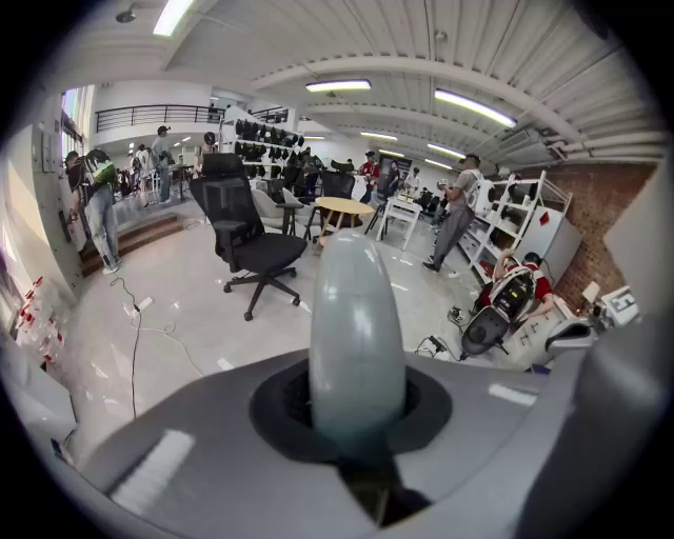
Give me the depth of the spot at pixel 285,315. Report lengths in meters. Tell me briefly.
Somewhere near 1.16 m.
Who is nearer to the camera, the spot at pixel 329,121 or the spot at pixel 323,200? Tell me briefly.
Looks like the spot at pixel 323,200.
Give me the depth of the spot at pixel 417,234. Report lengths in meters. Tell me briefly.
That's 3.81 m.
